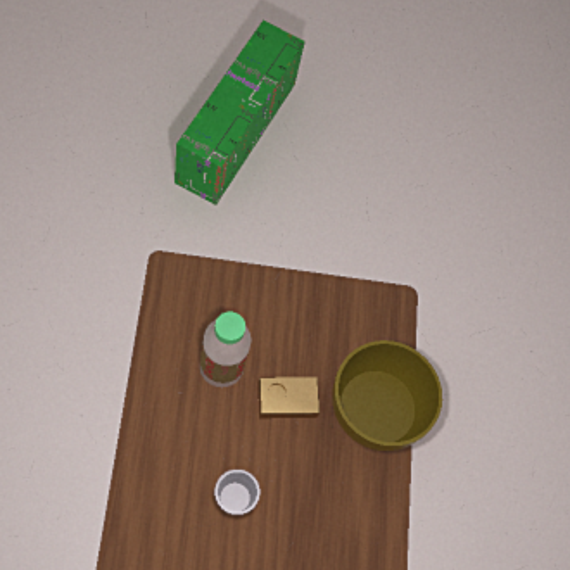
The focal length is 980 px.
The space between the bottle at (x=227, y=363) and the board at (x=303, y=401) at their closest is 2 centimeters.
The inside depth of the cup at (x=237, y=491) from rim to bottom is 3 centimeters.
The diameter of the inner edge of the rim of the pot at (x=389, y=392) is 11 centimeters.
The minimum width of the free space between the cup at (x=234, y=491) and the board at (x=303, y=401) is 7 centimeters.
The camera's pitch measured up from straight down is 25 deg.
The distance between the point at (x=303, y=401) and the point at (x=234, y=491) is 12 centimeters.
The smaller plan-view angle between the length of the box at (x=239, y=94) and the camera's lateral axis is 62 deg.
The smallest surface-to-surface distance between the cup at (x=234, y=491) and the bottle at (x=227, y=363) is 10 centimeters.
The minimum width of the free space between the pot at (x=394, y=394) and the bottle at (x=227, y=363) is 10 centimeters.
